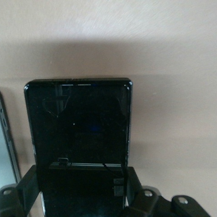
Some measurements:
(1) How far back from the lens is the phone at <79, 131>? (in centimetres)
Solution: Roughly 11.9 centimetres from the viewpoint.
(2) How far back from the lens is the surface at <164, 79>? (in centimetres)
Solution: Roughly 15.0 centimetres from the viewpoint.
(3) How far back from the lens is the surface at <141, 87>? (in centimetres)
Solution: Roughly 15.2 centimetres from the viewpoint.
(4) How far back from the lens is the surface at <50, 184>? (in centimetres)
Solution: Roughly 13.3 centimetres from the viewpoint.
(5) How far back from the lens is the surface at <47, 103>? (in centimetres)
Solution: Roughly 11.2 centimetres from the viewpoint.
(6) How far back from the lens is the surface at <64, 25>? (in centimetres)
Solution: Roughly 13.4 centimetres from the viewpoint.
